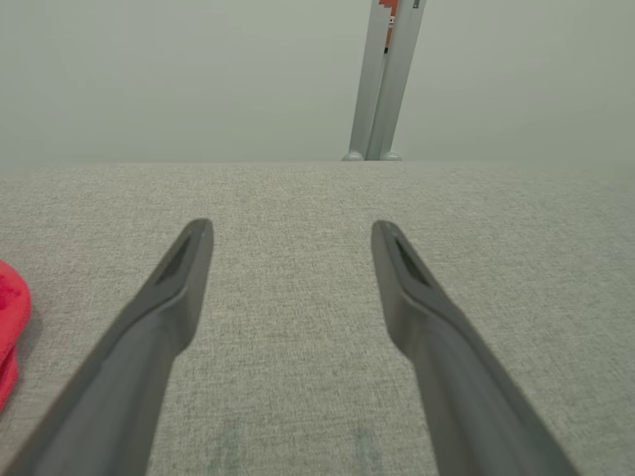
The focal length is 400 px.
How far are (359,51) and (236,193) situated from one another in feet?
1.322

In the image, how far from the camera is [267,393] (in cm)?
16.1

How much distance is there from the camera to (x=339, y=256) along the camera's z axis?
23.3 centimetres

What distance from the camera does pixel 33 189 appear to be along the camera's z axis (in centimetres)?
26.7

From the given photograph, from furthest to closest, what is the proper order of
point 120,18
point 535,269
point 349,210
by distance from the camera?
point 120,18 > point 349,210 > point 535,269

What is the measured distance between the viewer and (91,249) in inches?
8.56

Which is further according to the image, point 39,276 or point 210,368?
point 39,276

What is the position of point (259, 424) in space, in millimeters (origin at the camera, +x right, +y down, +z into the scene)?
(-22, 69, 151)

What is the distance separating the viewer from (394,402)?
16.5 centimetres

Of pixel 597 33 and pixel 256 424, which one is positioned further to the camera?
pixel 597 33

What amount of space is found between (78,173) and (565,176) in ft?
1.357

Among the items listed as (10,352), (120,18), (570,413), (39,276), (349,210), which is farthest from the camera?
(120,18)

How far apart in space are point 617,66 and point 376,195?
2.109ft

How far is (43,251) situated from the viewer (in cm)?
21.2

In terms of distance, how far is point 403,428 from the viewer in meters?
0.158

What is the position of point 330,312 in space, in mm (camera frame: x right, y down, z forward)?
(6, 36, 198)

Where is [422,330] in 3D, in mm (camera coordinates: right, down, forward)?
(20, 17, 78)

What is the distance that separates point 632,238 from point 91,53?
0.619 meters

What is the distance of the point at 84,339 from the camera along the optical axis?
17.0 centimetres

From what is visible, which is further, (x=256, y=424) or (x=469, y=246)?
(x=469, y=246)

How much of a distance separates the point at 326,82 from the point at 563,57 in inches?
15.16

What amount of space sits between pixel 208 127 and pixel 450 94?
1.280 ft

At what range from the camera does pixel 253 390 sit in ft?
0.530
